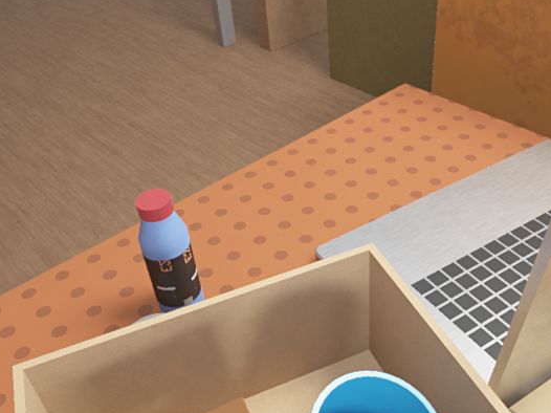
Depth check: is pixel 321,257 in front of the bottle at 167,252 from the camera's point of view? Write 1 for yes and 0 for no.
0
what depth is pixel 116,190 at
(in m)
2.089m.
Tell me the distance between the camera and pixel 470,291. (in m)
0.546m.
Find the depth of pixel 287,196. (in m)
0.717m.
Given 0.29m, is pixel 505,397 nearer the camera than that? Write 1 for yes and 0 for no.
0
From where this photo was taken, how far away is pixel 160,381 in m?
0.443m.
